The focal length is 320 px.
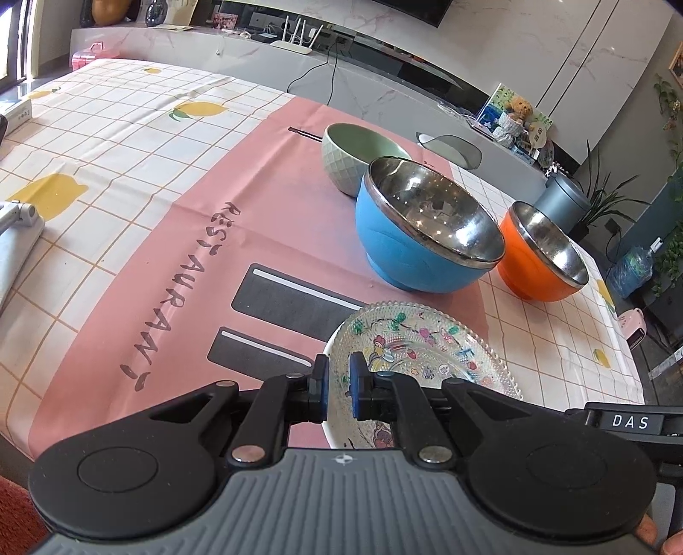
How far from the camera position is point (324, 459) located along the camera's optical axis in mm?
58

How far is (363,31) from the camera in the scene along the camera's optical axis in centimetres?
125.3

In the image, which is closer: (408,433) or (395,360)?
(408,433)

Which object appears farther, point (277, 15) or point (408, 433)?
point (277, 15)

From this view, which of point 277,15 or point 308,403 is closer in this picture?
point 308,403

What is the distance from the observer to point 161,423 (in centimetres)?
6.3

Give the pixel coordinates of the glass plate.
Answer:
[427, 354]

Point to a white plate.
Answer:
(331,348)

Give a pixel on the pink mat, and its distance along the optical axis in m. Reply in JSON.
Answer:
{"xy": [184, 239], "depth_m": 0.213}

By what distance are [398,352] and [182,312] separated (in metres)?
0.142

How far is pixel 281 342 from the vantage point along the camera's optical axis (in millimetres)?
193

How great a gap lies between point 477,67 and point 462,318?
1.642 meters

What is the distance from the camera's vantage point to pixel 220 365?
16.8 centimetres

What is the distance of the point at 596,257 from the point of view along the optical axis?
177.6 centimetres

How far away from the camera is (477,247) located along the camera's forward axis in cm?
25.3

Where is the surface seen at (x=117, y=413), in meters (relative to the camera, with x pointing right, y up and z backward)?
(-0.118, -0.068, -0.126)

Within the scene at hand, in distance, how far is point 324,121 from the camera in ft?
1.427

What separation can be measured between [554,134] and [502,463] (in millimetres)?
2010

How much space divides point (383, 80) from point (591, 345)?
144.4cm

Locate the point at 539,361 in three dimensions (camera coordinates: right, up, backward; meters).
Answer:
(0.200, -0.078, -0.271)

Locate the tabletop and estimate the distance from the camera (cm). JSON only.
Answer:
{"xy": [107, 141], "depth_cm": 24.8}
